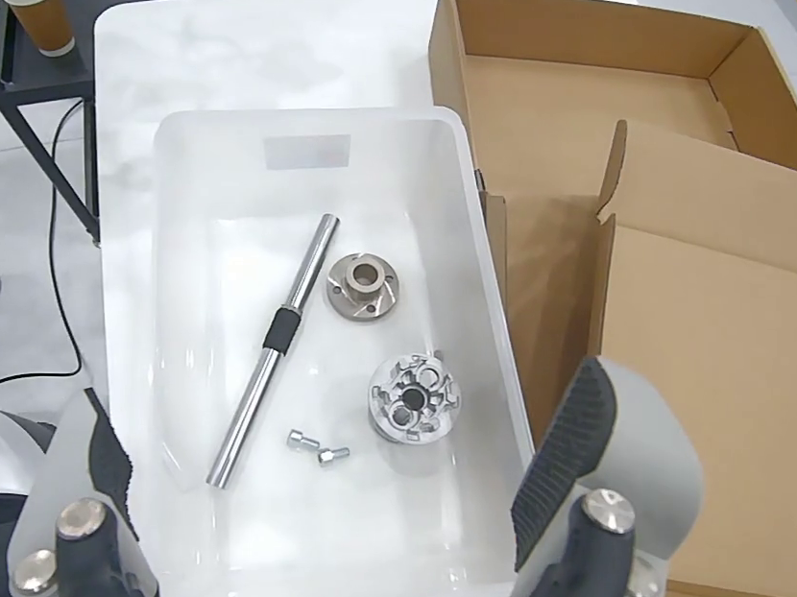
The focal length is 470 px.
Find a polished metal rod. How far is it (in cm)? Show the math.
Location: (251, 400)
Edges: (212, 485), (334, 215)
Apparent size = √((334 − 212)² + (485 − 215)²) = 296 px
Physical size ≈ 21.6 cm
Depth = focal length × physical size ÷ apparent size = 470 × 21.6 ÷ 296 = 34.3 cm
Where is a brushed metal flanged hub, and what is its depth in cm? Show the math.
Location: (364, 287)
Edges: (326, 287), (398, 287)
Apparent size = 398 − 326 = 72 px
Physical size ≈ 5.5 cm
Depth = focal length × physical size ÷ apparent size = 470 × 5.5 ÷ 72 = 35.9 cm
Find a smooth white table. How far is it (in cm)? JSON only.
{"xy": [251, 46], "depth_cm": 45.3}
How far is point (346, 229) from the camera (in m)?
0.377
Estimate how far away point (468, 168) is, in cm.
29.3
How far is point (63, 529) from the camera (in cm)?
7.7
